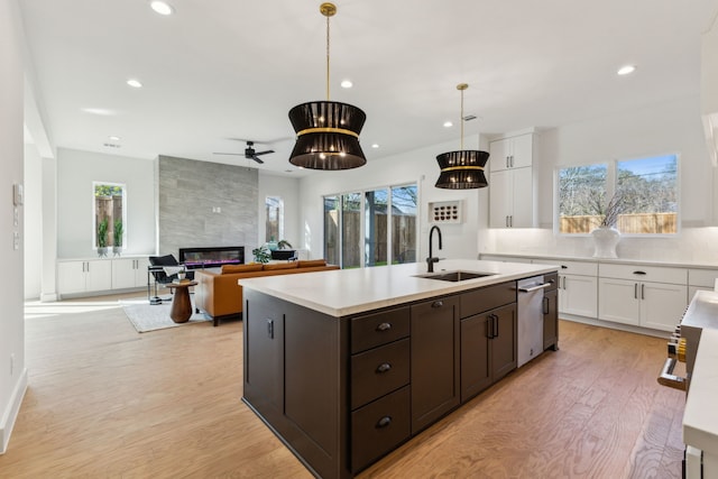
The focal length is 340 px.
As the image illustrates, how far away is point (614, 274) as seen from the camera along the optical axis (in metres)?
4.23

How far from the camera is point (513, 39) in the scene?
2811 millimetres

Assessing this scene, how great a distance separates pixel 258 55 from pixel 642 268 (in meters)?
4.85

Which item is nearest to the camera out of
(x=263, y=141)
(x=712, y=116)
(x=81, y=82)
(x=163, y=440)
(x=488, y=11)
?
(x=712, y=116)

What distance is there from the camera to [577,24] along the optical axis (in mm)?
2604

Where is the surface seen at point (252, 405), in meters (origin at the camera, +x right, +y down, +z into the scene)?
(-0.76, 1.19, 2.40)

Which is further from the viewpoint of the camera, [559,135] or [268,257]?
[268,257]

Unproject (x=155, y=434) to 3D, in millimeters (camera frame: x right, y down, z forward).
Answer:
(-1287, 1234, 2125)

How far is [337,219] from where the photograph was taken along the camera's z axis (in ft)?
28.1

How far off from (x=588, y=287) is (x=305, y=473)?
14.1ft

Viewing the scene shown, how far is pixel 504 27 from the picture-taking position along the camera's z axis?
2.65 metres

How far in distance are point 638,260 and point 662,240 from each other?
1.55 ft

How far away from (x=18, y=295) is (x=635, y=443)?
14.0ft

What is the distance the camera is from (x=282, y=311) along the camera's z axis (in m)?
2.02

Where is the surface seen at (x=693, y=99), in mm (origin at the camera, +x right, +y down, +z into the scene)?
(3978, -1666, 3994)

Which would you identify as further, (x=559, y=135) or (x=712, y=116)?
(x=559, y=135)

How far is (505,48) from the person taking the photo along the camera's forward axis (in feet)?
9.67

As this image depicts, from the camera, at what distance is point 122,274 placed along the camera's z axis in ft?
22.2

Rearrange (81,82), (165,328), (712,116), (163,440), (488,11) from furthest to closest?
(165,328), (81,82), (488,11), (163,440), (712,116)

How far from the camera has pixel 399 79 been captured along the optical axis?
353 centimetres

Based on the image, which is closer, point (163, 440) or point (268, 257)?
point (163, 440)

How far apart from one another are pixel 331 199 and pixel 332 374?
7370 mm

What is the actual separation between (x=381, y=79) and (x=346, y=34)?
0.87 m
